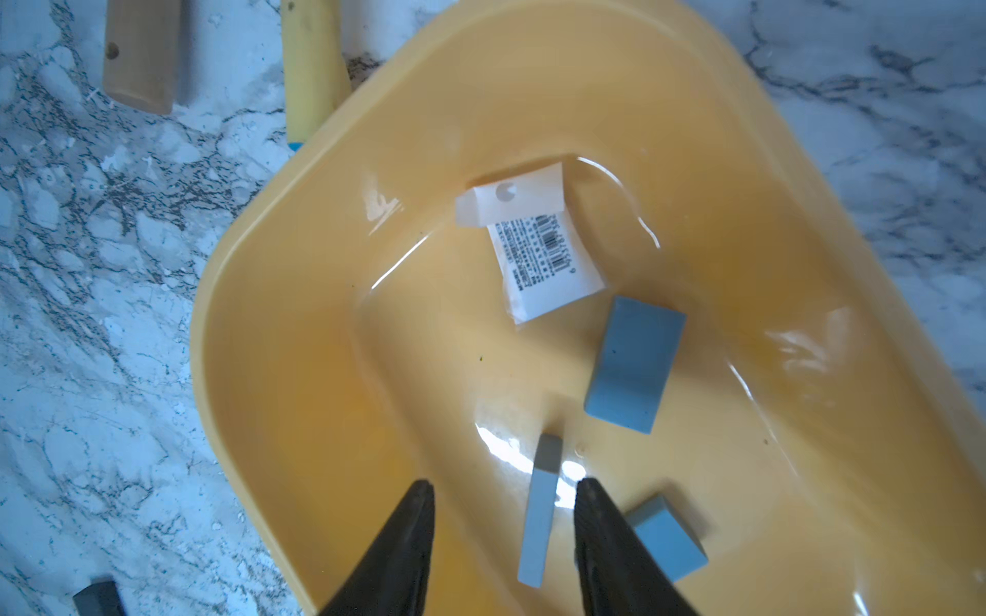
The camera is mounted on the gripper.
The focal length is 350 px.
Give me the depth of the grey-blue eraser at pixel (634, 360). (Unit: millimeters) around 125 mm
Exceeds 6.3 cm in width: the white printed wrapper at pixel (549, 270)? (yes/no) no
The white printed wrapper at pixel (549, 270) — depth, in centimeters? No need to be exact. around 13 cm
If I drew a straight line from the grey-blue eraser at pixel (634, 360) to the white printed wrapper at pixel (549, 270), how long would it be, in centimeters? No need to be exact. around 4 cm
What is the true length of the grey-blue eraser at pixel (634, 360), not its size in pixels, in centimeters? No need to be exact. around 4 cm
